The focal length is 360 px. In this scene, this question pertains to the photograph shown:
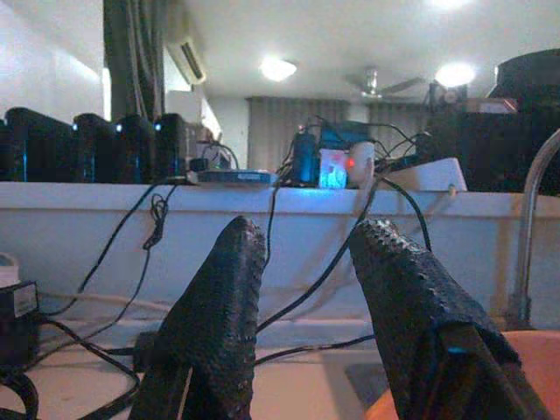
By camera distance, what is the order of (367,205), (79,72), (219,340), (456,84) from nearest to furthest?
(219,340)
(367,205)
(456,84)
(79,72)

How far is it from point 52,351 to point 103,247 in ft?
0.504

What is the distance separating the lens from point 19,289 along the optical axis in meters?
0.443

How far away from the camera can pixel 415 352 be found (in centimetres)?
6.3

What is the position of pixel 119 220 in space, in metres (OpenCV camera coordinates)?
(-0.238, 0.009, 0.506)

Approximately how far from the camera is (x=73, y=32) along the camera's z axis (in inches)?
38.90

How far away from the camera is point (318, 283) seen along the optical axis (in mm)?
446

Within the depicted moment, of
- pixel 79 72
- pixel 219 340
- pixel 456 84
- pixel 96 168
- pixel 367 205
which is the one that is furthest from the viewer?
pixel 79 72

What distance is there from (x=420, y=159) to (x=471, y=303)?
1.662 feet

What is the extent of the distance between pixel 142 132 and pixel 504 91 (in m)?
0.694

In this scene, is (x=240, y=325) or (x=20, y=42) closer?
(x=240, y=325)

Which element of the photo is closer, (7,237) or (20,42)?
(7,237)

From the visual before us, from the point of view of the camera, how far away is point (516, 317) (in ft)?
1.568

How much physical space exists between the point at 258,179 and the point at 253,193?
4.6cm

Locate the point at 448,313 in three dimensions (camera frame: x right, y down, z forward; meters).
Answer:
(0.029, 0.017, 0.061)

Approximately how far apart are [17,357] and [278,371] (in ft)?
1.068

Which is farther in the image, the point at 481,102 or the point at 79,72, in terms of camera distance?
the point at 79,72

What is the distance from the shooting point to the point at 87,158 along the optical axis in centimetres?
55.2

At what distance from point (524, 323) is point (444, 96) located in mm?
494

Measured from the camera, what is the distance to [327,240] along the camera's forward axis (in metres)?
0.538

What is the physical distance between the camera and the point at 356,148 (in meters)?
0.549

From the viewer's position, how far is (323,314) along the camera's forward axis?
54.5 centimetres

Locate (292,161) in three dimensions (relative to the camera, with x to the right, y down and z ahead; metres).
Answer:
(0.016, -0.089, 0.593)
